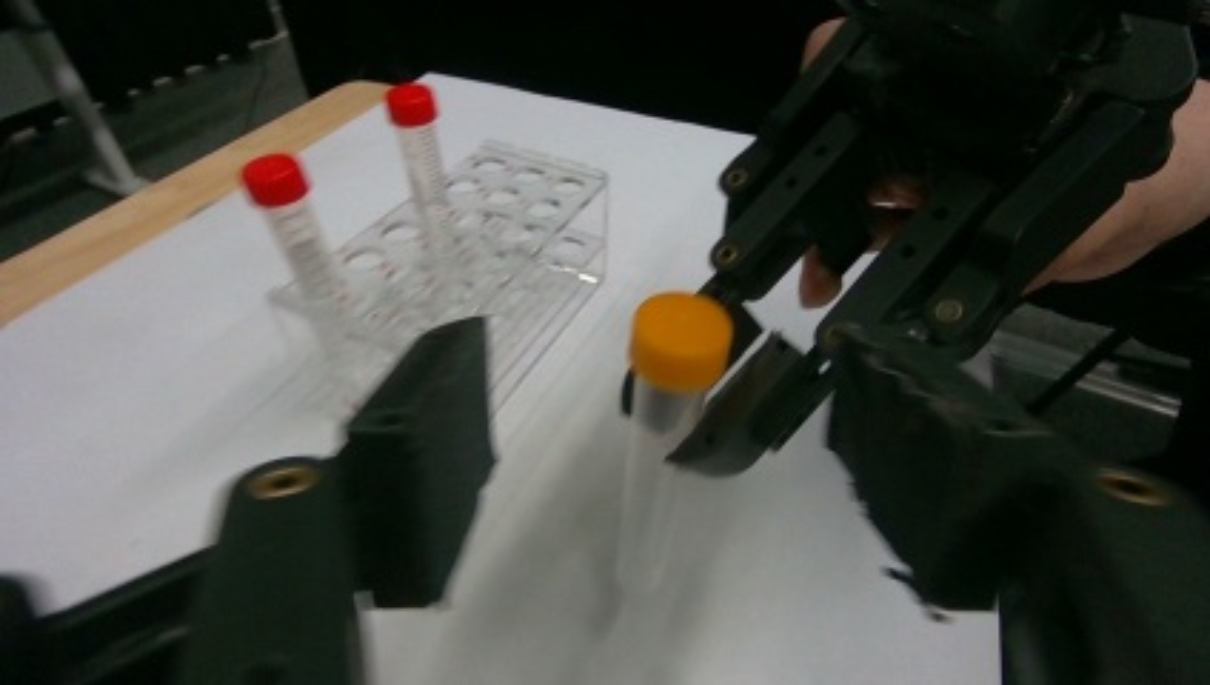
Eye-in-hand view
Which way, closer to the camera or farther from it, must the red cap near column 275, row 181 be carried to arrive at the orange-capped tube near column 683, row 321?
A: farther
B: closer
Answer: B
Across the image, toward the red cap near column 275, row 181, which way does the orange-capped tube need to go? Left or right?
A: left
B: right
Answer: A
Would the robot find the red cap near column 275, row 181 too wide for its fingers, which open to 4 cm?
A: Yes
B: No
Answer: B
vertically in the picture, does the orange-capped tube go down or up to reach the red cap near column 275, row 181?
A: down
B: up
Answer: B
